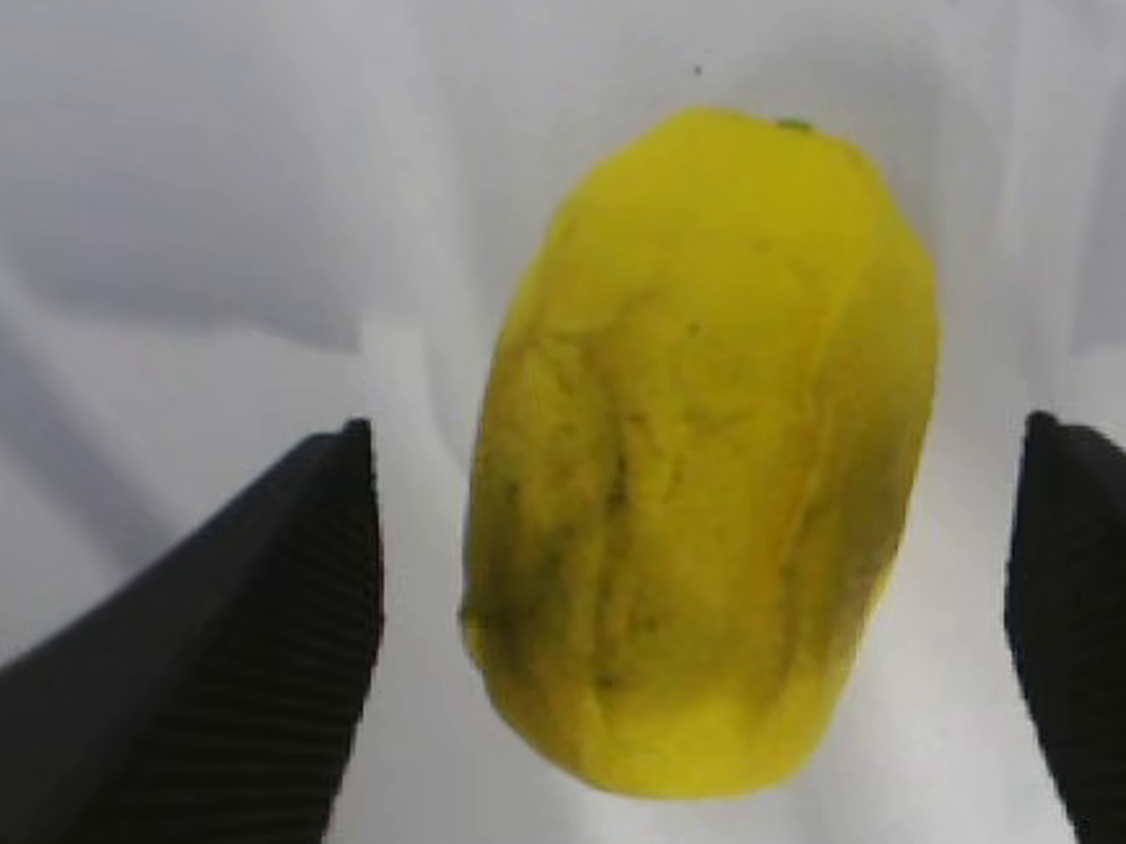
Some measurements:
For the lemon @ (696, 455), the width is 42 mm.
The lemon @ (696, 455) lies at roughly 106 mm from the camera.
In the real world, the longest dimension of the lemon @ (696, 455) is about 63 mm.
